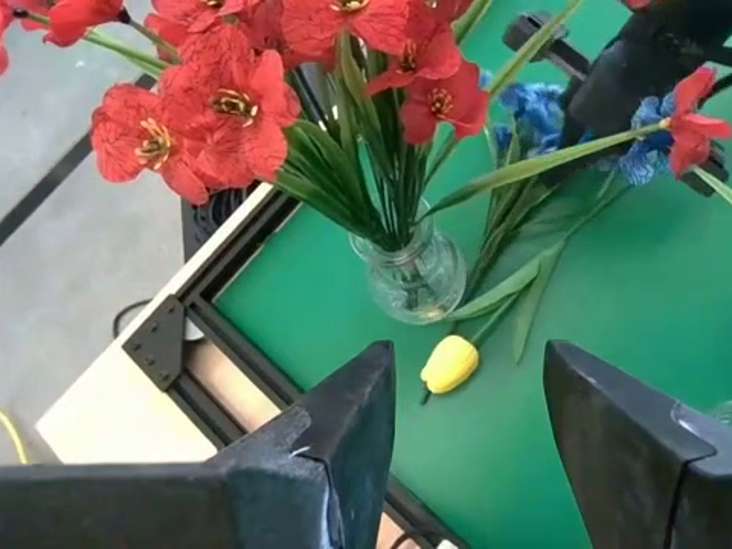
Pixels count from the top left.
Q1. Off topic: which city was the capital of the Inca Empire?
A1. The capital of the Inca Empire was Cusco.

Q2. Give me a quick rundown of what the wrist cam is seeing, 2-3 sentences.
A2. A clear glass vase full of red flowers stands on a green work surface, with a yellow tulip and some blue flowers lying beside it. Two dark gripper fingers reach in from the bottom, and another black mechanical part is at the upper right. The surface has a black frame and pale wood along its left edge, with grey floor beyond.

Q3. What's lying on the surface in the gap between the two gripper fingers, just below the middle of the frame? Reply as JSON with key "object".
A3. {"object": "yellow tulip"}

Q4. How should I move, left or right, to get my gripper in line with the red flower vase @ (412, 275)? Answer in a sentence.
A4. The answer is left.

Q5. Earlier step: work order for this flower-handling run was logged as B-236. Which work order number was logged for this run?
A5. Work order B-236

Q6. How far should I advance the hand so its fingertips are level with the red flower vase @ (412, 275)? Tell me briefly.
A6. 203 mm ahead.

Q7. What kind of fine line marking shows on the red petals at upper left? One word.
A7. Veins

